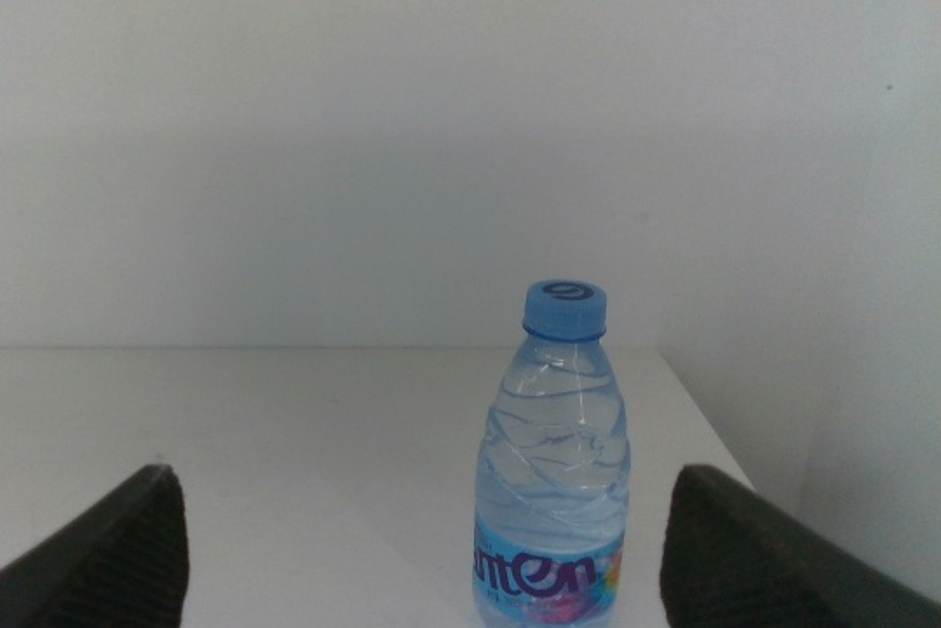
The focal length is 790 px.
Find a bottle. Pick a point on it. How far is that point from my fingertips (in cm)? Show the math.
Where the fingertips would meet: pixel (422, 530), depth ≈ 11.9 cm
Bottle: pixel (553, 452), depth ≈ 30.5 cm
Ahead = object depth − fingertip depth = 30.5 − 11.9 = 18.6 cm
Right of the fingertips ≈ 6.2 cm
Down from the fingertips ≈ 2.0 cm
Total distance = √(ahead² + right² + down²) = √(18.6² + 6.2² + 2.0²) = 19.7 cm
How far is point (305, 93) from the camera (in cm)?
57.0
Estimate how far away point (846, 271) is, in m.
0.61
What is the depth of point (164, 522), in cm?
10.8
